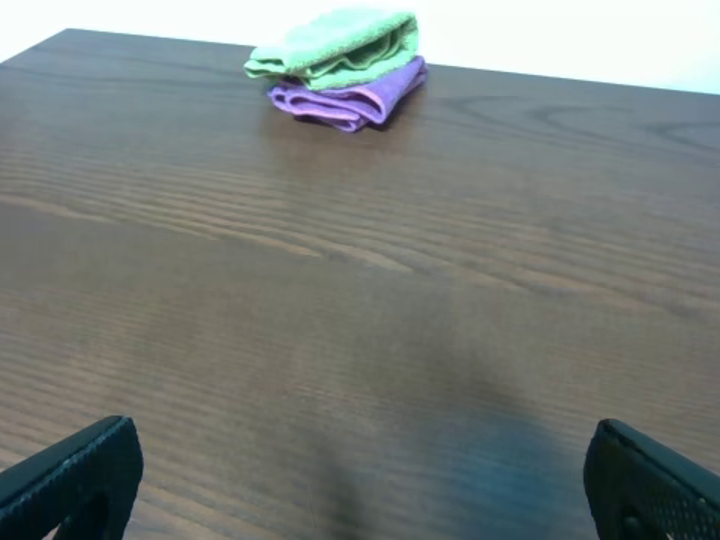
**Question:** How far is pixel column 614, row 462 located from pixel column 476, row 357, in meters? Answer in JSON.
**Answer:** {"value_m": 0.193}

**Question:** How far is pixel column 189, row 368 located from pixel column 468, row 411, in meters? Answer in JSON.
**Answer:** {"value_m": 0.153}

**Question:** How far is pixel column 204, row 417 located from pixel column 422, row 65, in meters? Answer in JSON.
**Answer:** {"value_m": 0.411}

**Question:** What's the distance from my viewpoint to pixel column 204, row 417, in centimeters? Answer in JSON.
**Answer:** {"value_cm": 24.9}

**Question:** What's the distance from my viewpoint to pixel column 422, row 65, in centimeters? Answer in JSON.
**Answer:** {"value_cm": 50.4}

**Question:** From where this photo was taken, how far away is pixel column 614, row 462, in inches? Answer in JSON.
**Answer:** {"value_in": 3.4}

